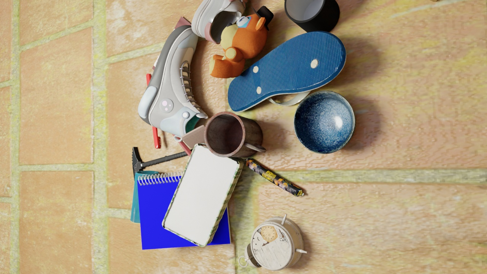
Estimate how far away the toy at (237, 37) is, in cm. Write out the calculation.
Edges: (269, 9), (211, 75)
Physical span across the line of sight ~ 18.4 cm
Span in the image = sqrt((269 - 211)**2 + (75 - 9)**2) = 88 px
Focal length ~ 350 px
Depth = focal length * physical span / span in the image = 350 * 18.4 / 88 = 73.2 cm
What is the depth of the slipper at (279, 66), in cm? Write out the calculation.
Edges: (232, 110), (340, 40)
Physical span across the line of sight ~ 26.0 cm
Span in the image = sqrt((340 - 232)**2 + (110 - 40)**2) = 129 px
Depth = focal length * physical span / span in the image = 350 * 26.0 / 129 = 70.5 cm
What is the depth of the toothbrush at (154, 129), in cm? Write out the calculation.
Edges: (148, 73), (158, 148)
Physical span across the line of sight ~ 19.9 cm
Span in the image = sqrt((158 - 148)**2 + (148 - 73)**2) = 76 px
Depth = focal length * physical span / span in the image = 350 * 19.9 / 76 = 91.6 cm
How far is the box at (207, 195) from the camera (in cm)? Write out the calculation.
Edges: (221, 156), (185, 239)
Physical span across the line of sight ~ 19.8 cm
Span in the image = sqrt((221 - 185)**2 + (239 - 156)**2) = 90 px
Depth = focal length * physical span / span in the image = 350 * 19.8 / 90 = 77.0 cm
